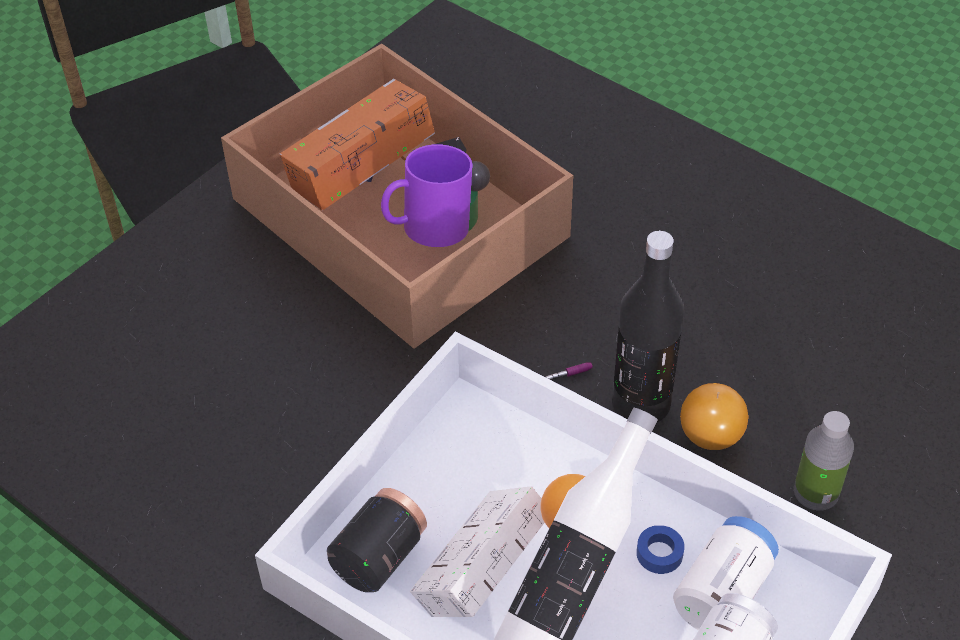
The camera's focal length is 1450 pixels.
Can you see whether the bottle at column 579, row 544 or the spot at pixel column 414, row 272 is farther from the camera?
the spot at pixel column 414, row 272

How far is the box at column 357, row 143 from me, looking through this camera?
1.99 metres

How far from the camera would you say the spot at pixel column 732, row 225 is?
2.08 metres

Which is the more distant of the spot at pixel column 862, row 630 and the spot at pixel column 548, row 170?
the spot at pixel column 548, row 170

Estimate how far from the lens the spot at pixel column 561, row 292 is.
2.00 metres

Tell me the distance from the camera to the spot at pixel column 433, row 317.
1.93 metres

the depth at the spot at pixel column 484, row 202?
2.11 metres

